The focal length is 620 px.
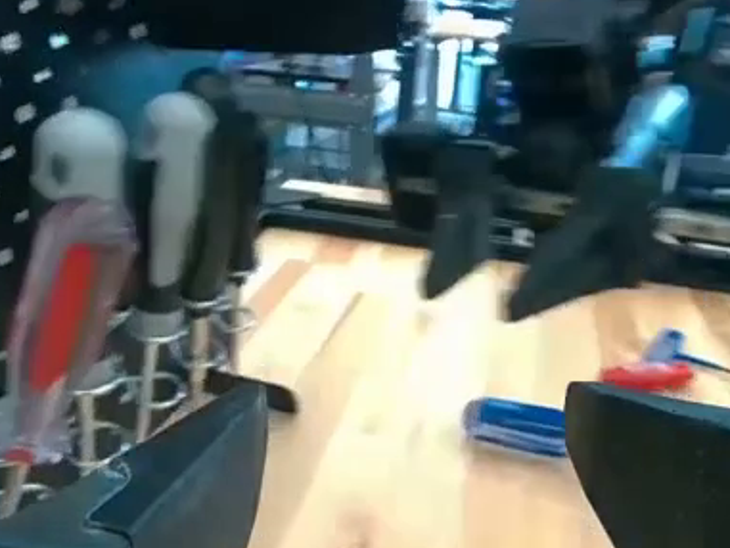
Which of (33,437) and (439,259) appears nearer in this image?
(33,437)

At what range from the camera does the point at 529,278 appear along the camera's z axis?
0.248 metres

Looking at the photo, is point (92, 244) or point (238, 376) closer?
point (92, 244)

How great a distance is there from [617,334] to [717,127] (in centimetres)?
27.9

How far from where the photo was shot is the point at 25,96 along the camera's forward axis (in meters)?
0.238

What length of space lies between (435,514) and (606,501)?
0.885 ft

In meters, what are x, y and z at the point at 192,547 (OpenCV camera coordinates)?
(-0.020, 0.032, 0.071)

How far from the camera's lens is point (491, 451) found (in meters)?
0.395

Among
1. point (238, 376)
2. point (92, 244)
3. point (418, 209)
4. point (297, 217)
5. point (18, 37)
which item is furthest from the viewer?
point (297, 217)

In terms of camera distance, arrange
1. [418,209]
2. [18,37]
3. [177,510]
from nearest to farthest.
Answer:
[177,510], [18,37], [418,209]

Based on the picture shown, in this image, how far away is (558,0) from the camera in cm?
27.9

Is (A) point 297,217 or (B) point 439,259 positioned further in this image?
(A) point 297,217

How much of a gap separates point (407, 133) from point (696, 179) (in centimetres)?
13.9

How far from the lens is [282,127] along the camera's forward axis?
2.402 metres

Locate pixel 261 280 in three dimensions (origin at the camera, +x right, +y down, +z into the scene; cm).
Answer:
(-9.9, 0.7, 60.0)

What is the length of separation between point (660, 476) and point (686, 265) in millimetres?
226

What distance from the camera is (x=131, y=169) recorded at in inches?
9.51

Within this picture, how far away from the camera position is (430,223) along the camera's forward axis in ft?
1.176

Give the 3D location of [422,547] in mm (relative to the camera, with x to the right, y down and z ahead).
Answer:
(31, 146, 325)

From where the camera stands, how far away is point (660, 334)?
0.537 metres

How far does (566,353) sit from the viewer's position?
19.96 inches

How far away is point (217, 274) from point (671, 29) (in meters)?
0.246

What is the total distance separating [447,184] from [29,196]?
183 millimetres
